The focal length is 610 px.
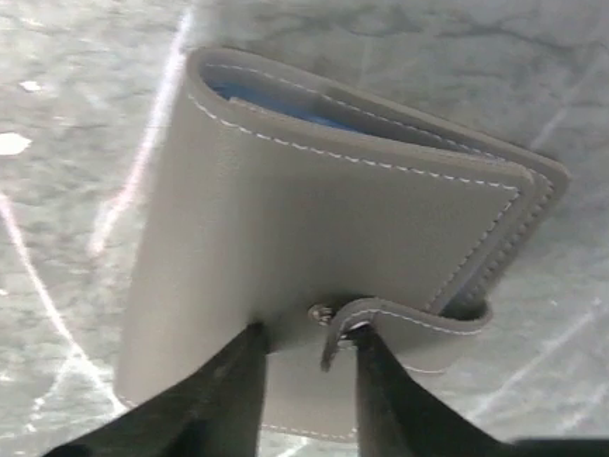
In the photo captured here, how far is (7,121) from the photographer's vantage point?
125 mm

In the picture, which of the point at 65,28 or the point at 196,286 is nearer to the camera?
the point at 65,28

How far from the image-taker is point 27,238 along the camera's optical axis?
145 mm

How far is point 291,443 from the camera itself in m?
0.208

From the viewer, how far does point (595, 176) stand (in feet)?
0.444

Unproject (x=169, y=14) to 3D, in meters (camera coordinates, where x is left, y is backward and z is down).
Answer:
(0.024, -0.111, -0.038)

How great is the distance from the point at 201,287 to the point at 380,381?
5.0cm

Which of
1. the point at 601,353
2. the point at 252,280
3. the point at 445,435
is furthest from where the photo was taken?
the point at 601,353

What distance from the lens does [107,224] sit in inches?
5.62

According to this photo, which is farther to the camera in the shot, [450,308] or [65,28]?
[450,308]

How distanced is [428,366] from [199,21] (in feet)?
0.324

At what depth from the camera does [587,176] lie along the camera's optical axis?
0.444ft

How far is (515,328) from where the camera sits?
0.556 feet

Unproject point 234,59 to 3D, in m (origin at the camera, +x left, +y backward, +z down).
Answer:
(0.013, -0.114, -0.031)

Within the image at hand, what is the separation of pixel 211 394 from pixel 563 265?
10.0 cm

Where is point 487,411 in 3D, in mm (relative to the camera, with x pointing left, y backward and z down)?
(-61, -197, 61)

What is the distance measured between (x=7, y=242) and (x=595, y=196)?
0.452ft

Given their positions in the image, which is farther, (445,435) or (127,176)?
(127,176)

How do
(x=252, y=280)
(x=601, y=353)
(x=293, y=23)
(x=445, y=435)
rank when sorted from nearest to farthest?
(x=445, y=435)
(x=293, y=23)
(x=252, y=280)
(x=601, y=353)

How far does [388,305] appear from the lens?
0.137 m

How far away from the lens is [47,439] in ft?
0.668

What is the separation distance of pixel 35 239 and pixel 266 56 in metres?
0.072

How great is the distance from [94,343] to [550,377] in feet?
0.450
